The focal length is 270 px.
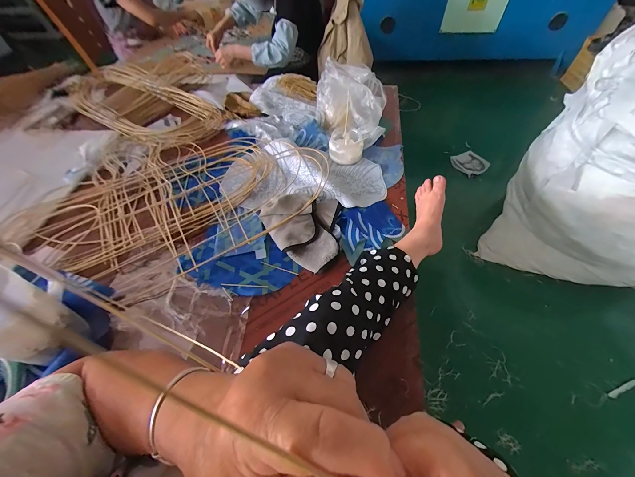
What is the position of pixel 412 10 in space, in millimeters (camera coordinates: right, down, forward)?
(736, -1754, 2054)

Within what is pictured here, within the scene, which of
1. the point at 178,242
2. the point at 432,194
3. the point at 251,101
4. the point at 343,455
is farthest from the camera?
the point at 251,101

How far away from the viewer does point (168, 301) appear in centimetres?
65.2

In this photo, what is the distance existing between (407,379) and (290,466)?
503mm

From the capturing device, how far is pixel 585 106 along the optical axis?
966 mm

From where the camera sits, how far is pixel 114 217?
0.78 metres

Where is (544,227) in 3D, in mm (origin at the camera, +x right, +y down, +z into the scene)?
(1043, -52, 1224)

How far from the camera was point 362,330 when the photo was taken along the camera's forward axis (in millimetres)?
481

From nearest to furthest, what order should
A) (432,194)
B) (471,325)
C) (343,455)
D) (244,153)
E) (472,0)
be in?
(343,455)
(432,194)
(244,153)
(471,325)
(472,0)

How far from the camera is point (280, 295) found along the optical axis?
65.2 centimetres

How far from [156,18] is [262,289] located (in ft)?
5.87

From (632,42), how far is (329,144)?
1.07m

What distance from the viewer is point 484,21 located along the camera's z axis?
6.778ft

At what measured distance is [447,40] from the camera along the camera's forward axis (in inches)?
87.35

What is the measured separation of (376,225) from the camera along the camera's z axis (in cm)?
73.8

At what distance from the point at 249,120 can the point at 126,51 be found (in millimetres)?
1436

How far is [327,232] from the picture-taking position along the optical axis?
2.357 feet

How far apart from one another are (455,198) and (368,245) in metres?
1.40

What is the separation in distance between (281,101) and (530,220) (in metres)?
1.27

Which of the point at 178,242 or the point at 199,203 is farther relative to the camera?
the point at 199,203

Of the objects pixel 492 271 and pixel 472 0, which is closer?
pixel 492 271

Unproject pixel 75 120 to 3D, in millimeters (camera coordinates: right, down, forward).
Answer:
(-1205, -587, 1326)

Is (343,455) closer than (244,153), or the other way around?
(343,455)
